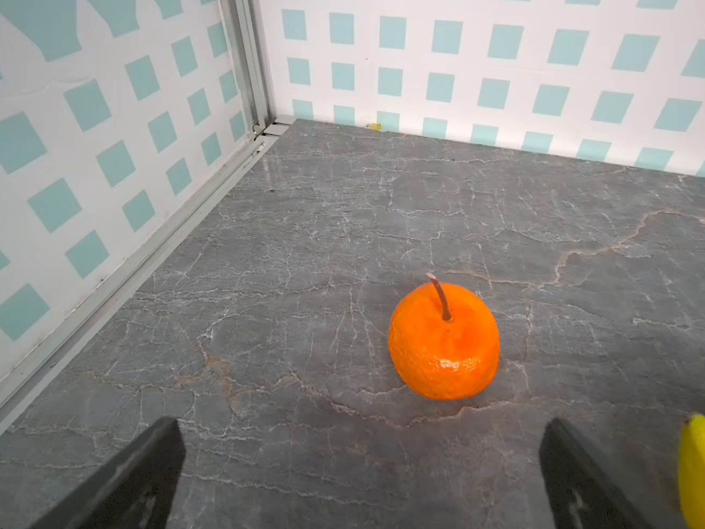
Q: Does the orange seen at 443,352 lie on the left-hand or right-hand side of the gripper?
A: right
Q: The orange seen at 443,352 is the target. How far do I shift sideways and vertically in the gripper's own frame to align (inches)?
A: 1.8 right, then 1.6 down
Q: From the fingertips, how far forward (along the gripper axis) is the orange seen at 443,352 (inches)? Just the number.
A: 2.9
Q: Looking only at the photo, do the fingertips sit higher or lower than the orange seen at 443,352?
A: lower
